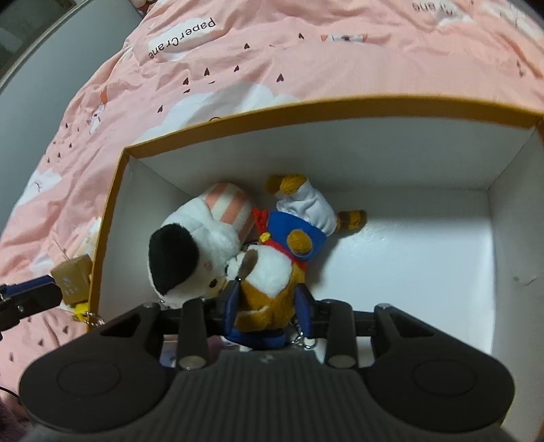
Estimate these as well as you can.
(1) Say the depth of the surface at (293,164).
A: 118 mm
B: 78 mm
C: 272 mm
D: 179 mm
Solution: D: 179 mm
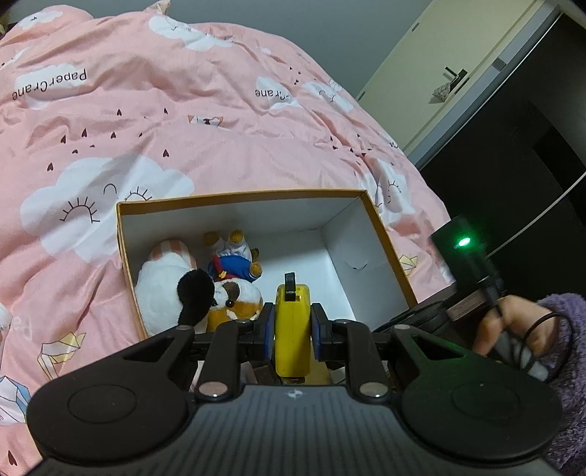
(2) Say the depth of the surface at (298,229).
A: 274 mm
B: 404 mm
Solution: B: 404 mm
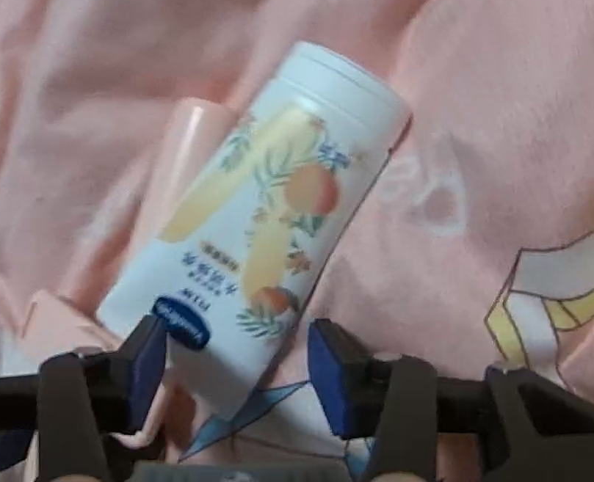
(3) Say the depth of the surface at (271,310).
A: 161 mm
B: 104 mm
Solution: A: 161 mm
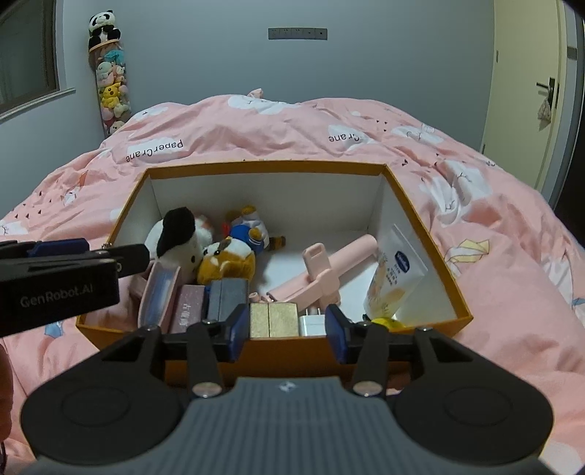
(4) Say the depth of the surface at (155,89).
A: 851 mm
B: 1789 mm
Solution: B: 1789 mm
